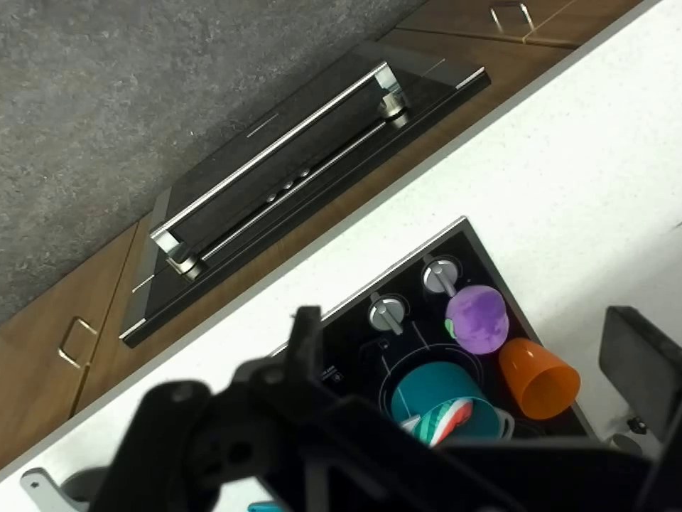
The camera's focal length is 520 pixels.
how about the cooktop at pixel x=357, y=334, is it farther than 0.3 meters from the camera
True or false?
Answer: true
Distance of the spot at x=395, y=361 from camera < 1 meter? True or false?
Answer: true
In this image, is the spot at x=436, y=364 over 0.4 meters away from the camera? True or false?
Answer: true
please estimate depth for the spot at x=52, y=286
Answer in meters. Number only.
Answer: 1.325
